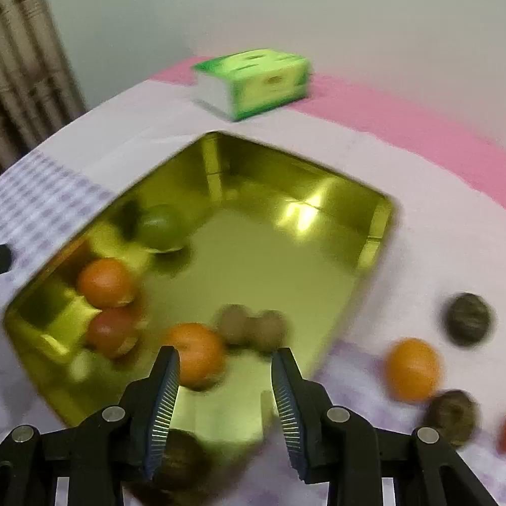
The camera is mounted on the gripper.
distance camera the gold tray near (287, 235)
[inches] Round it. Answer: 10 inches
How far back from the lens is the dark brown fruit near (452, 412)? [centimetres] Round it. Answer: 13 centimetres
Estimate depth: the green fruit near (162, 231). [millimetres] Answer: 223 millimetres
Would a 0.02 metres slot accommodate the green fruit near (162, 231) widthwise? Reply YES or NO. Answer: NO
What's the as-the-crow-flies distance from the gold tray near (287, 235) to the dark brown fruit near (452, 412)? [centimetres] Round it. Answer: 18 centimetres
